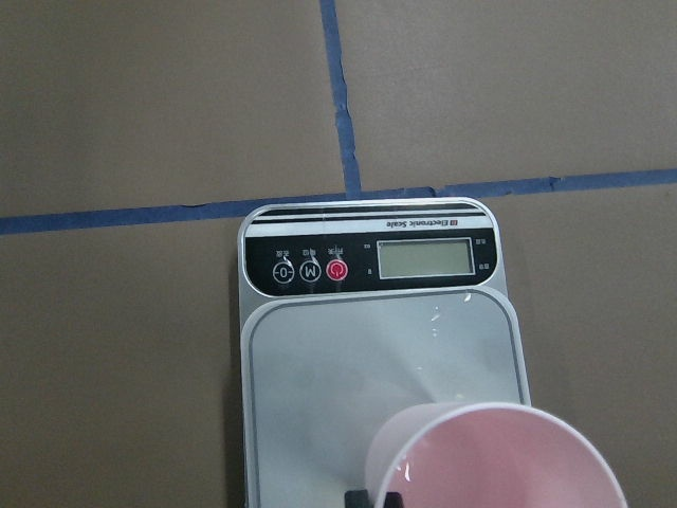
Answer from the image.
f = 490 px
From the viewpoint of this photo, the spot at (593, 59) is 338 millimeters away.
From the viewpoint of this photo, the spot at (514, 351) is 260 millimeters away.
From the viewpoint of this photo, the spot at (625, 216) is 319 millimeters away.
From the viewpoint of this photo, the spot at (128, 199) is 290 millimeters away.
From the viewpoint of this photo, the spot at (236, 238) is 291 millimeters away.
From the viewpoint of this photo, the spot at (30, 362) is 269 millimeters away.
